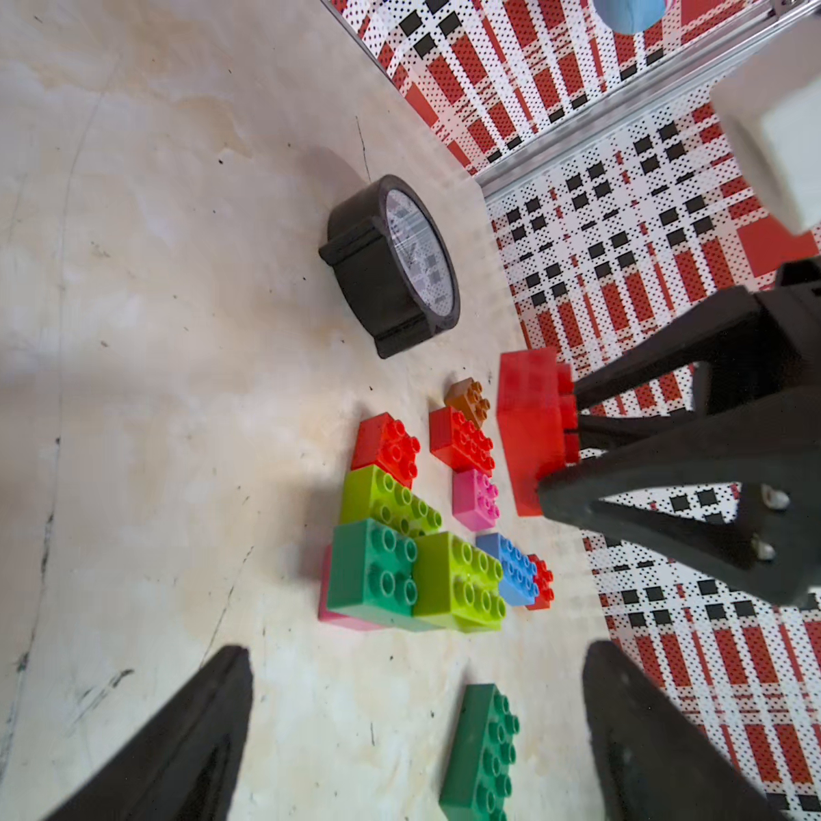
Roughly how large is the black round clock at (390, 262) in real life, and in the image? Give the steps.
Real size ~ 9.7 cm
Opposite edges: (352, 196), (433, 336)
Apparent size = sqrt((433 - 352)**2 + (336 - 196)**2) = 162 px
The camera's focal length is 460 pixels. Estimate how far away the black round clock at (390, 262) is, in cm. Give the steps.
Distance from the camera = focal length * real size / apparent size = 460 * 9.7 / 162 = 27.5 cm
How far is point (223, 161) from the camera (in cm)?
23.1
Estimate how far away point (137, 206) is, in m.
0.181
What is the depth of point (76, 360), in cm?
14.6
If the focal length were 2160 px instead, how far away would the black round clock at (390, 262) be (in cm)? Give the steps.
Distance from the camera = focal length * real size / apparent size = 2160 * 9.7 / 162 = 129.3 cm
